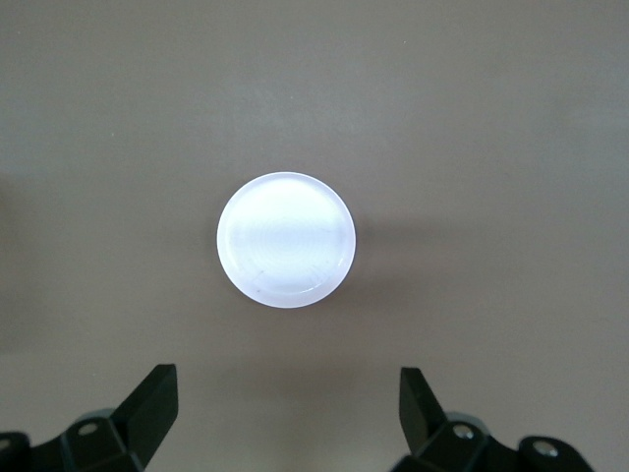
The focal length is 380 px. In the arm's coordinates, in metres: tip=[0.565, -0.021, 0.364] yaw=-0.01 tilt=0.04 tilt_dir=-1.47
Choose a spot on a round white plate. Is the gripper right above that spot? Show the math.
Round white plate: at (285, 235)
Spot straight below the gripper: (305, 242)
Error right in the image ≈ -0.027 m
Error up in the image ≈ 0.010 m
Image right, in the arm's axes = (cos(yaw), sin(yaw)) = (cos(-0.01), sin(-0.01)) = (1.000, -0.010)
Image up, in the arm's axes = (-sin(yaw), cos(yaw)) = (0.010, 1.000)
Move = error right * image right + error up * image up = -0.027 * (1.000, -0.010) + 0.010 * (0.010, 1.000) = (-0.027, 0.010) m
Goal = tip + move = (0.565, -0.021) + (-0.027, 0.010) = (0.538, -0.011) m
Distance to move = sqrt((-0.027)^2 + 0.010^2) = 0.029 m
Lined up (within 0.02 m)? 0.029 >= 0.02, so no
